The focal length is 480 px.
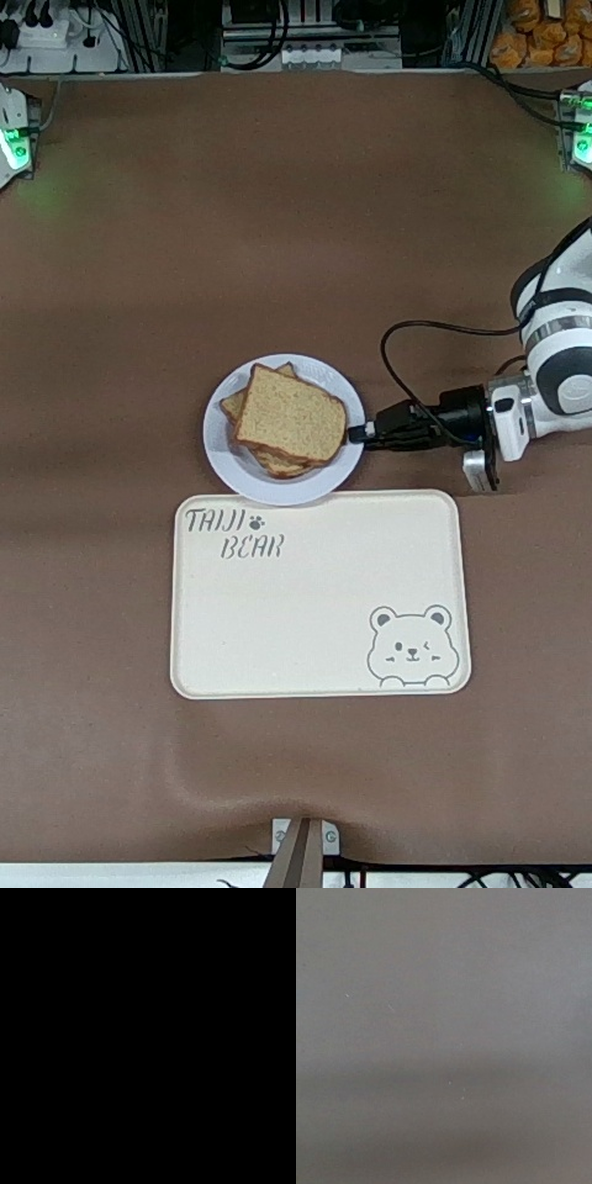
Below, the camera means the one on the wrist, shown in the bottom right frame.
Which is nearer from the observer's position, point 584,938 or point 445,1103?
point 584,938

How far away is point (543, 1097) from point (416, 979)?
0.209 meters

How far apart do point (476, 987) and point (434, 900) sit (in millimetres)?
111

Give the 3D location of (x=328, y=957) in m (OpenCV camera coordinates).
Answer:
(-0.135, -0.092, 0.622)

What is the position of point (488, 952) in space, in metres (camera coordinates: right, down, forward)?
(0.055, -0.098, 0.581)

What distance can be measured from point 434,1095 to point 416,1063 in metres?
0.046

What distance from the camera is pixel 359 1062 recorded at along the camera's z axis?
24.45 inches

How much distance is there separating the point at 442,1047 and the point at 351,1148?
177 mm

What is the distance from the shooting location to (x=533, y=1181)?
1.908 ft

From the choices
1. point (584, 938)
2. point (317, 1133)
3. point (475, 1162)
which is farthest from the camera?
point (317, 1133)

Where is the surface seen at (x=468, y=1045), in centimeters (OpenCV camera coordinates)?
(3.0, 1.2, 59.2)

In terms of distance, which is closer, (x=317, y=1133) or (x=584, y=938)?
(x=584, y=938)

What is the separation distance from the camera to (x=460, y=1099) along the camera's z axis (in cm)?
59.6

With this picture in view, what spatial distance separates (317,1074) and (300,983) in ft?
0.370

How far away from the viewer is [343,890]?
614mm

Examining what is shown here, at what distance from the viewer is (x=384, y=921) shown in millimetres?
606

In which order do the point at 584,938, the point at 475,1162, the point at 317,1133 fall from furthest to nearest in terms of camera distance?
the point at 317,1133, the point at 475,1162, the point at 584,938

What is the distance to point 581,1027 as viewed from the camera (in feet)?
1.844

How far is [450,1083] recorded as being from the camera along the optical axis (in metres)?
0.598

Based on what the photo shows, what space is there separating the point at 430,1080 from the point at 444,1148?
8.8cm

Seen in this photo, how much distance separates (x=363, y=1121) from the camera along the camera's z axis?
2.047ft

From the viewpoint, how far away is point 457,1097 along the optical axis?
0.597 metres
